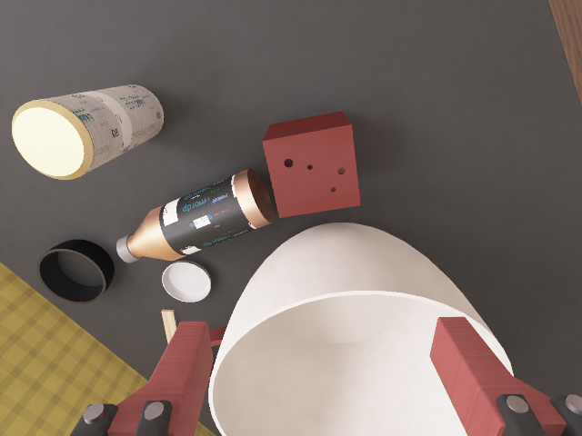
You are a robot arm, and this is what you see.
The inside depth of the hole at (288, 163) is 0.010 m.
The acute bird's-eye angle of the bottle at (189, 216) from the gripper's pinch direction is 23°.
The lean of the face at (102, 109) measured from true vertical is 0°.
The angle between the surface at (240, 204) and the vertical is 74°.
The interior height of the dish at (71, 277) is 0.027 m.
